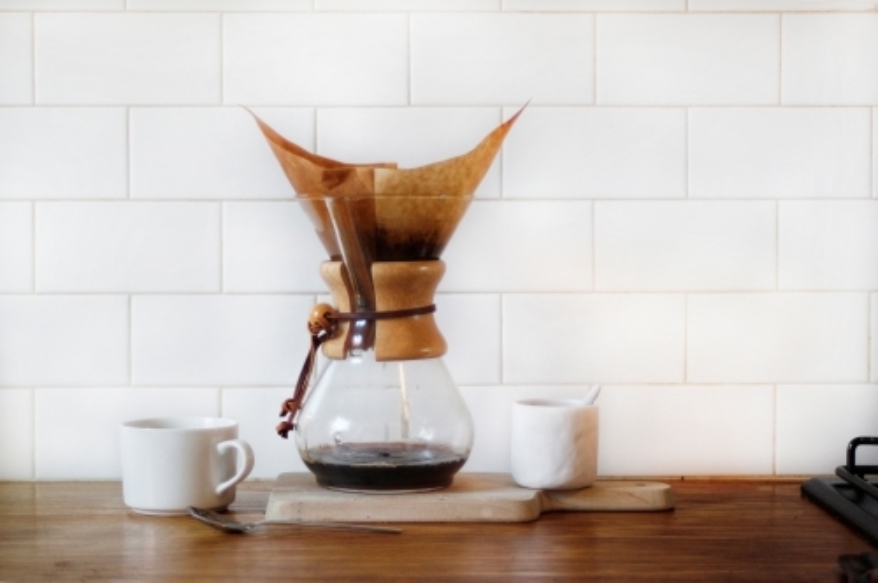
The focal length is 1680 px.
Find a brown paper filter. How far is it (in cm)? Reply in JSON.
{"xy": [383, 199], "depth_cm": 120.6}
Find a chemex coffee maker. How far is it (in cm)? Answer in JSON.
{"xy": [380, 320], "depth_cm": 122.5}
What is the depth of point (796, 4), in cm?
137.3
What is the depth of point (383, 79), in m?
1.366
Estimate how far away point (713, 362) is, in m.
1.380
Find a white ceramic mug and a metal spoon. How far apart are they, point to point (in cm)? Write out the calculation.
White ceramic mug: pixel (181, 464), depth: about 122.5 cm
Metal spoon: pixel (251, 525), depth: about 118.7 cm
Offset in the image plane: about 6.8 cm
Depth offset = 122.5 - 118.7 = 3.8 cm
Total distance = sqrt(offset in the image plane^2 + depth offset^2) = sqrt(6.8^2 + 3.8^2) = 7.8 cm
